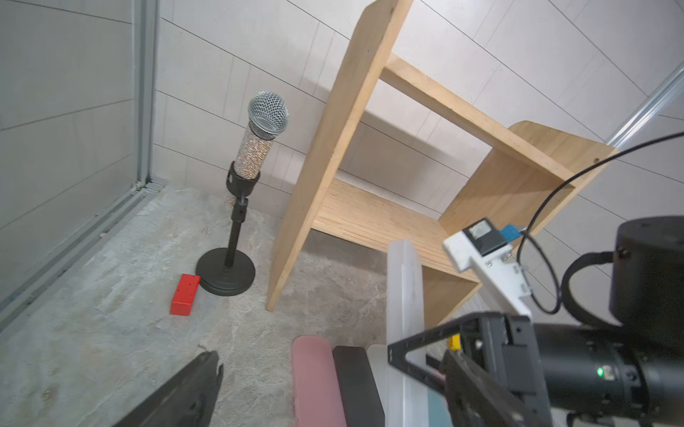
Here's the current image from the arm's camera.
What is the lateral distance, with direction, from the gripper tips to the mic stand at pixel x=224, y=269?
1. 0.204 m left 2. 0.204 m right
1. 0.204 m left
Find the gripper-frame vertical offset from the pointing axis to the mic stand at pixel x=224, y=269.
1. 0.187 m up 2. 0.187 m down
2. 0.187 m down
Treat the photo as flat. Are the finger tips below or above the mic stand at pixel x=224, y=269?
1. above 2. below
2. below
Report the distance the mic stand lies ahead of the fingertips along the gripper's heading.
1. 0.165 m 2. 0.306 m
2. 0.306 m
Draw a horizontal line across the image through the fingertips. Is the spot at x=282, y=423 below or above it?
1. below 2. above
1. below
